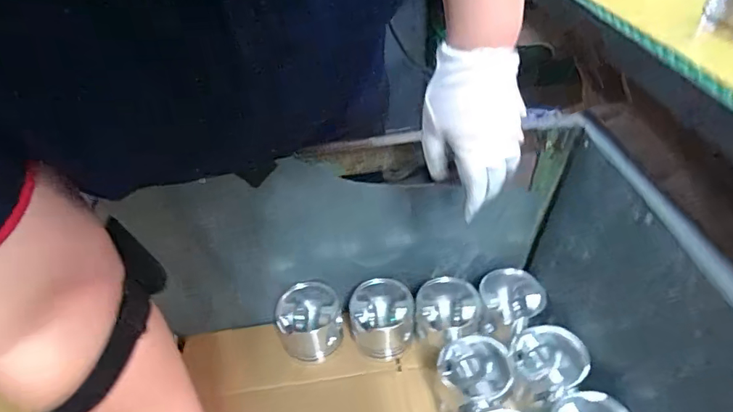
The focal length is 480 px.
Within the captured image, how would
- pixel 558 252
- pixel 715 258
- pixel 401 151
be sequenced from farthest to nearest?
pixel 558 252, pixel 401 151, pixel 715 258

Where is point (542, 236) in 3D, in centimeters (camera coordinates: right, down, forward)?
(25.1, 4.4, 68.7)

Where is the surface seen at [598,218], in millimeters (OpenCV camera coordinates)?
(267, 15, 555)

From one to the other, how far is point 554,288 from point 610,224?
15.8cm

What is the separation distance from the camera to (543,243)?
0.688 meters

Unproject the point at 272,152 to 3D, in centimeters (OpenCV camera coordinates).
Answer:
(-9.1, -5.1, 46.4)

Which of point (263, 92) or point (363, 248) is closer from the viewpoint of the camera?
point (263, 92)

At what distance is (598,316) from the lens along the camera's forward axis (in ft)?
1.912

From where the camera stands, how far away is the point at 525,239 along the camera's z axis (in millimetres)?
699

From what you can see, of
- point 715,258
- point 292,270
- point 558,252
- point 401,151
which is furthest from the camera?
point 292,270

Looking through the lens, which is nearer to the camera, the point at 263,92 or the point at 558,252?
the point at 263,92

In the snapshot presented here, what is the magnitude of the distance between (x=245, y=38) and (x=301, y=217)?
0.262 metres

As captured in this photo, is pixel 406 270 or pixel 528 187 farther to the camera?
pixel 406 270

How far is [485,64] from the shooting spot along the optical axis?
1.315 feet

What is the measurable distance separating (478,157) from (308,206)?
26.9cm

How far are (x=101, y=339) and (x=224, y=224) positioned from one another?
32.3 centimetres

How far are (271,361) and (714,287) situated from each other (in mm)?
553

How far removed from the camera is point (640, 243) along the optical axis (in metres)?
0.486

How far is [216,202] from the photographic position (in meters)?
0.580

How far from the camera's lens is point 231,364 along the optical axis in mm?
701

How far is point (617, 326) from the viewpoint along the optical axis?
550 mm

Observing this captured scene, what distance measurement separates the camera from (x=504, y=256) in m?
0.719
